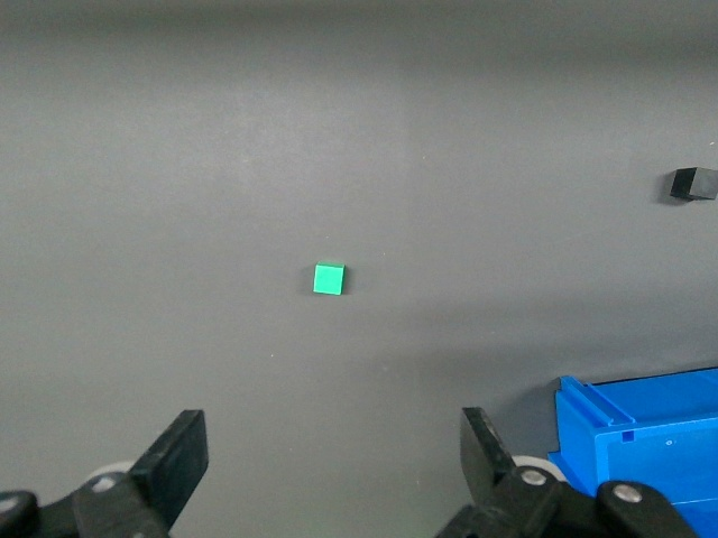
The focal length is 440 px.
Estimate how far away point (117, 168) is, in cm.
57.4
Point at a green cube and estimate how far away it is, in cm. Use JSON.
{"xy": [330, 274], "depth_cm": 57.1}
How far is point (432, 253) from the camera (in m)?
0.587
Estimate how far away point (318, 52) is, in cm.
55.0
